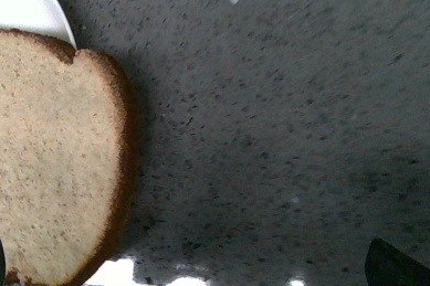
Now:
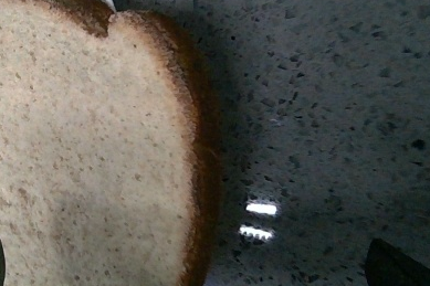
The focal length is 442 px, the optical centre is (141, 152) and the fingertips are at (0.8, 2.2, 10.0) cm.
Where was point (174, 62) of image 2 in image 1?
[114, 82]
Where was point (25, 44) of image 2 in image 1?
[12, 65]
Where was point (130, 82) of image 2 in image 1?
[85, 93]
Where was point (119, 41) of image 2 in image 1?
[80, 67]
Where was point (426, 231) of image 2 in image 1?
[267, 212]
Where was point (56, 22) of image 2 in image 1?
[38, 52]
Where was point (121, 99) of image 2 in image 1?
[77, 104]
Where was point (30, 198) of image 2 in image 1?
[2, 171]
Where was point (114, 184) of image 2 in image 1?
[67, 159]
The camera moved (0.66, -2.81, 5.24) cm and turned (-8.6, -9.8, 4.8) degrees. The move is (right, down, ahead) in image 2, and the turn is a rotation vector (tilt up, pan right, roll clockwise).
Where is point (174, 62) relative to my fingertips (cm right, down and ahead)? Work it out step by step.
Match in image 1: (114, 82)
Lens distortion: small
With the camera's turn undone = (114, 82) rotated by (8.6, 9.8, -4.8) degrees = (181, 11)
Disparity in y = 11 - 62 = -51 px
Pixels from centre = 11 - 152 = -141 px
Depth = (focal length * move down - pixels from centre * move ahead) / disparity = (442 * (-2.81) - (-141) * 5.24) / (-51) = (-1242.02 - (-738.84)) / (-51) = -503.18 / (-51) = 9.9 cm
Right of the camera = (x - centre x) * depth / focal length = (174 - 141) * 9.9 / 442 = 0.7 cm
Down from the camera = (y - centre y) * depth / focal length = (62 - 152) * 9.9 / 442 = -2.0 cm
From the fingertips = (right, down, depth) - fingertips = (0.7, -2.0, 9.9) - (0.8, 2.2, 10.0) = (-0.1, -4.2, -0.1) cm
Is that point where the fingertips would close? no
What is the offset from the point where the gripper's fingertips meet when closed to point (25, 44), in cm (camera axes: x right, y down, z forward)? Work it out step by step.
Match in image 1: (12, 65)
Lens distortion: small
With the camera's turn undone = (12, 65) rotated by (8.6, 9.8, -4.8) degrees = (78, 6)
Disparity in x = 78 - 25 = 53 px
Pixels from centre = 78 - 141 = -63 px
Depth = (focal length * move right - pixels from centre * move ahead) / disparity = (442 * 0.66 - (-63) * 5.24) / 53 = (291.72 - (-330.12)) / 53 = 621.84 / 53 = 11.7 cm
Right of the camera = (x - centre x) * depth / focal length = (25 - 141) * 11.7 / 442 = -3.1 cm
Down from the camera = (y - centre y) * depth / focal length = (44 - 152) * 11.7 / 442 = -2.9 cm
From the fingertips = (right, down, depth) - fingertips = (-3.1, -2.9, 11.7) - (0.8, 2.2, 10.0) = (-3.9, -5.1, 1.7) cm
Is that point where the fingertips would close? no
